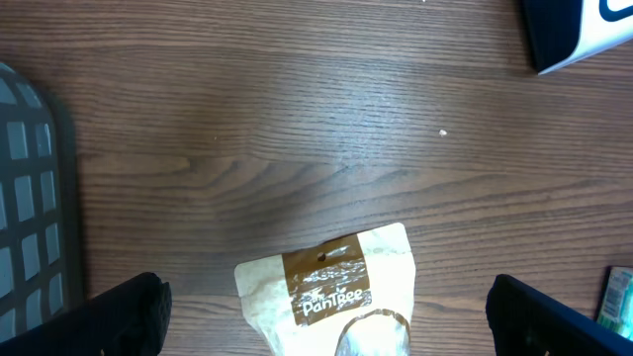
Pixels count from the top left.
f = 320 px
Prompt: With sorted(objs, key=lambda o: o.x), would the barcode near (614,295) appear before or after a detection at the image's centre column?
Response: after

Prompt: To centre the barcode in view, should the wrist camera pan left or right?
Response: right

